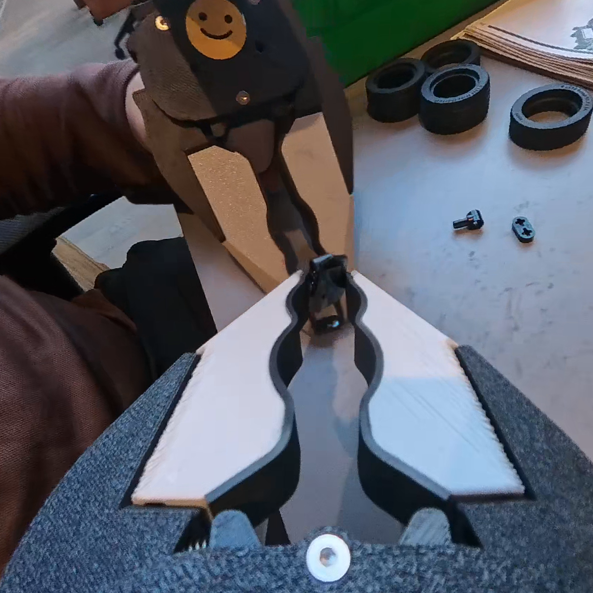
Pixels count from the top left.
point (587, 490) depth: 58 mm
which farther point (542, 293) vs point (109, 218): point (109, 218)
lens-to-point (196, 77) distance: 175 mm
